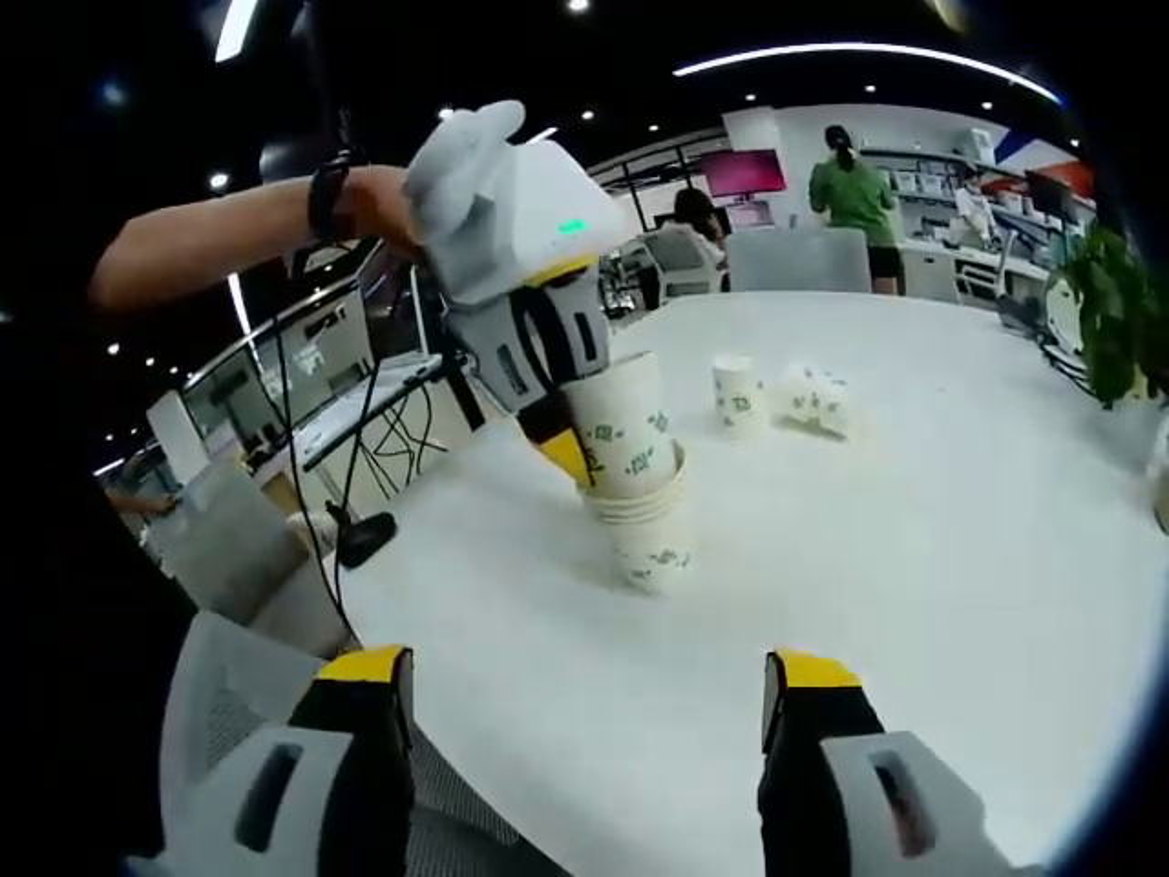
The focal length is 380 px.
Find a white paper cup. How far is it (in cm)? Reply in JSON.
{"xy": [618, 419], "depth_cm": 20.2}
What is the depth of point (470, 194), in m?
0.094
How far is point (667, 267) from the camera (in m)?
2.053
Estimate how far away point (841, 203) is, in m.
1.361
